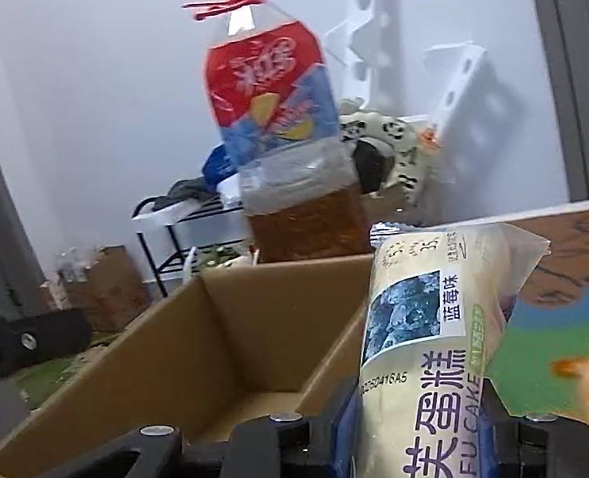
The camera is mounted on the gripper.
The cake pack near [437, 361] — depth? Approximately 0.13 m.
Point [532, 28] is how far from the camera? Approximately 1.69 m.
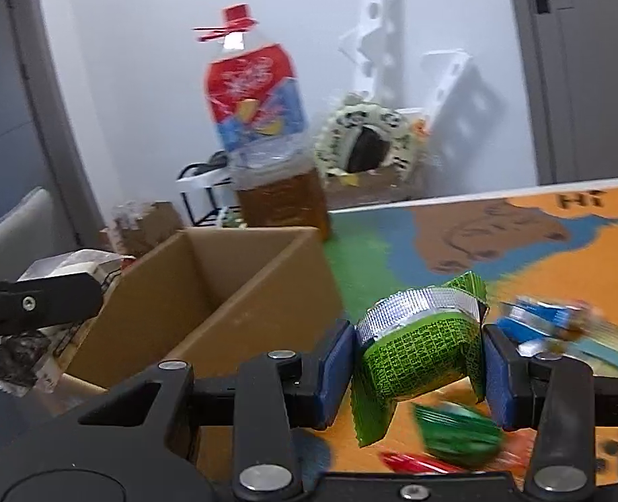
The crumpled green snack packet near [417, 352] — depth? Approximately 0.12 m.
Point [99, 13] is how far from the camera? Approximately 2.37 m.
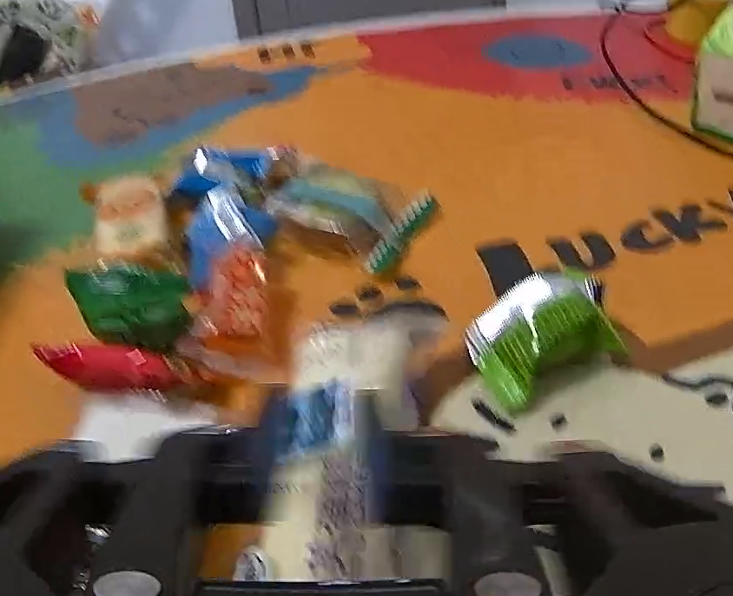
Point [374, 165] — depth? Approximately 0.37 m.
Point [425, 367] is how far from the camera? Approximately 0.25 m.
